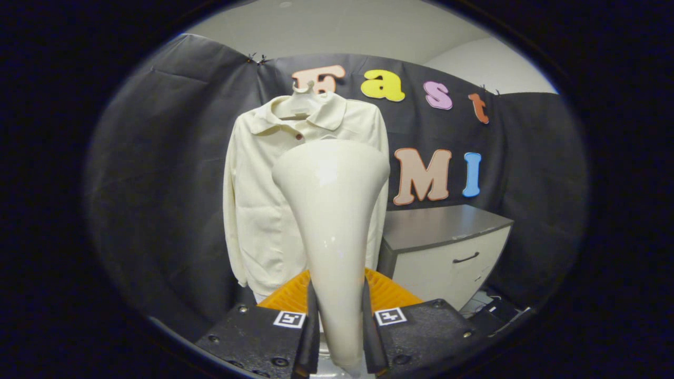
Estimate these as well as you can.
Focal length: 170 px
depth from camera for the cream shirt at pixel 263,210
35.1 centimeters

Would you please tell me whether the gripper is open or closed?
The gripper is partly open, with its fingers on either side of a glossy white object.

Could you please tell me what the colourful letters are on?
The black fabric wall

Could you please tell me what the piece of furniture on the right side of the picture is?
It is a pale cabinet with a dark top and a dark handle.

